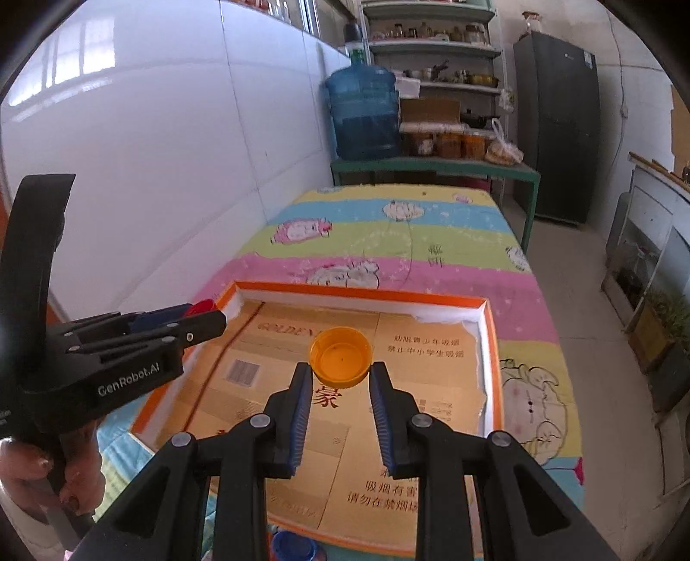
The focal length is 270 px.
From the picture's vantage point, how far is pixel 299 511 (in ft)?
0.476

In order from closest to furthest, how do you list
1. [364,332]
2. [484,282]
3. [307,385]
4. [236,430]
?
[236,430]
[307,385]
[364,332]
[484,282]

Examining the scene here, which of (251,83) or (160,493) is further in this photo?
(251,83)

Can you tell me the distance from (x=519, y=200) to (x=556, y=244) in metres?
0.679

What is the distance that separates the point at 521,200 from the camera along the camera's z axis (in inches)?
66.35

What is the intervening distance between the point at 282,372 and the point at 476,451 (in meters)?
0.199

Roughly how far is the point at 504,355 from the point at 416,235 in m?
0.256

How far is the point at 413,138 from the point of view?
846mm

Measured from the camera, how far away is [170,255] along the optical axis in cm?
32.9

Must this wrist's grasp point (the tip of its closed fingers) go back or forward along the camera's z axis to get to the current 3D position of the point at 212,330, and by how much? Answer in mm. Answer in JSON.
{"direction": "forward", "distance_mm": 34}

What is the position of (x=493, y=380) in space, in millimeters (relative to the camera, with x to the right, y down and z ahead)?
(122, 64, 182)

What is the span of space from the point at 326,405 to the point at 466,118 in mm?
2150

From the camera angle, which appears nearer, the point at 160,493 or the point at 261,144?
the point at 160,493

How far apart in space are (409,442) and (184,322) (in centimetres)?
13.8

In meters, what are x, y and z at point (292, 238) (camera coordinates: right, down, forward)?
(-0.091, -0.114, 0.467)

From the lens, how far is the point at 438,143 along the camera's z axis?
828mm

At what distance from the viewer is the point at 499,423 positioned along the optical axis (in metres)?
0.148

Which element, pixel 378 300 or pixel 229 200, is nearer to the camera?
pixel 378 300

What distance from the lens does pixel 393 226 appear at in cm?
44.9

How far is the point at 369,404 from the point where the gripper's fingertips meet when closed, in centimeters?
9.1

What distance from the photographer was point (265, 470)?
0.066 m

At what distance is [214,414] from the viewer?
0.211 metres

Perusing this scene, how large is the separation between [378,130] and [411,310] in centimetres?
87.1

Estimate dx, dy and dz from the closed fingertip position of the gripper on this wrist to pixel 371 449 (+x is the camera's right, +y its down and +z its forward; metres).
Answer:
(0.021, 0.075, 0.048)

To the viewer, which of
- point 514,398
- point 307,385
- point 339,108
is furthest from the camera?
point 339,108

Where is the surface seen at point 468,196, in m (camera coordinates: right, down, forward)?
(0.301, -0.249, 0.544)

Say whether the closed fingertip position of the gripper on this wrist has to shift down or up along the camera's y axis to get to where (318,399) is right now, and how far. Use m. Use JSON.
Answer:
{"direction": "down", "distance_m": 0.046}
